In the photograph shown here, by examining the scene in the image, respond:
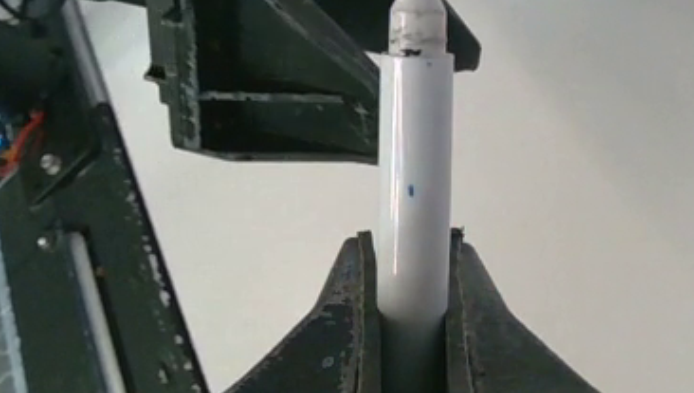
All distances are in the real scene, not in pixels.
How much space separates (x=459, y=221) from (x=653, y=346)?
0.11m

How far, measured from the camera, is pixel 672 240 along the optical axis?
335 millimetres

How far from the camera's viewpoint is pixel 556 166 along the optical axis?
37.8cm

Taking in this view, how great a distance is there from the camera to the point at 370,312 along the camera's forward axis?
0.11m

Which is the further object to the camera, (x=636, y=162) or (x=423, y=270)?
(x=636, y=162)

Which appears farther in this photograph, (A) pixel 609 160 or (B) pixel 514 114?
(B) pixel 514 114

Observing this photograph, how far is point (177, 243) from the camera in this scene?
0.51m

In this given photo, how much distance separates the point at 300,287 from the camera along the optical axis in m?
0.44

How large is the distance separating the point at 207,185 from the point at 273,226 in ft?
0.21

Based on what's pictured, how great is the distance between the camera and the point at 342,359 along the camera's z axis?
0.09 metres

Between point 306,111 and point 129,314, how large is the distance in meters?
0.29

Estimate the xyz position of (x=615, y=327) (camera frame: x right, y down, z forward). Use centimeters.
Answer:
(11.4, 5.5, 33.9)

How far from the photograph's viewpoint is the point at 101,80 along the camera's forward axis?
612mm

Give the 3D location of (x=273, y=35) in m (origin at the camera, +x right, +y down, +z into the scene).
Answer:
(-0.022, -0.049, 0.251)

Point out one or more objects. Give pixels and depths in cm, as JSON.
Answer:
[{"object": "white pen", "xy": [412, 124], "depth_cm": 10.8}]

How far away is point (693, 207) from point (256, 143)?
7.38 inches

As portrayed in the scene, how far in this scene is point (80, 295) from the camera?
1.761ft

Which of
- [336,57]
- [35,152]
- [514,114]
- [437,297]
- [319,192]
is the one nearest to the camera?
[437,297]
